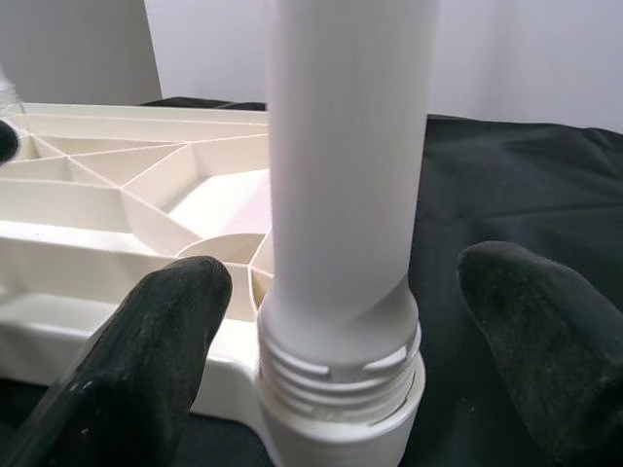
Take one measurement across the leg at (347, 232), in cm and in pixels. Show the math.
True size ≈ 3.3 cm
Endpoints: (272, 230), (412, 235)
Size in the image = √((412 - 272)² + (235 - 230)²) = 140 px
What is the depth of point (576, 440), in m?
0.062
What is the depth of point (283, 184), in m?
0.084
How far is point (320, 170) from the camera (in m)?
0.078
